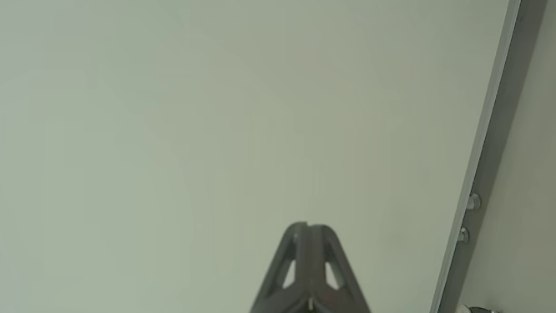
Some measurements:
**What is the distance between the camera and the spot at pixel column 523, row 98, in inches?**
28.9 in

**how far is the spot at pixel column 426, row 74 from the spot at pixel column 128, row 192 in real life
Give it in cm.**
56.7 cm

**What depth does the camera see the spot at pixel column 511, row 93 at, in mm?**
763 mm

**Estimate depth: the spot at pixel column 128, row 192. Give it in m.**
0.759 m

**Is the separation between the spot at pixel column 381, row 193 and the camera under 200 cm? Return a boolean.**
True

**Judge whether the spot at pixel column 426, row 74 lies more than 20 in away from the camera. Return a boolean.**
True

